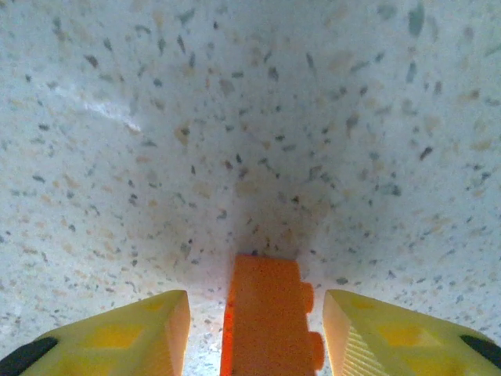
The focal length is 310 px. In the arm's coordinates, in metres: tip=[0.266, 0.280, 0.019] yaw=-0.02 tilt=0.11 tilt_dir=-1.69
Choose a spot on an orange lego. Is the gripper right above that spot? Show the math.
Orange lego: at (268, 341)
Where the gripper would land: (256, 282)
Gap right in the image: about 0.003 m
Gap up in the image: about 0.013 m (measured in the arm's xy plane; from this camera angle, the point appears below the landing spot)
Image right, in the arm's axes = (cos(yaw), sin(yaw)) = (cos(-0.02), sin(-0.02)) = (1.000, -0.020)
Image up, in the arm's axes = (-sin(yaw), cos(yaw)) = (0.020, 1.000)
Move = gap right * image right + gap up * image up = 0.003 * (1.000, -0.020) + 0.013 * (0.020, 1.000) = (0.003, 0.013) m
Goal = tip + move = (0.266, 0.280) + (0.003, 0.013) = (0.269, 0.293) m
Distance to move = sqrt(0.003^2 + 0.013^2) = 0.013 m
Lined up (within 0.02 m)? 0.013 < 0.02, so yes
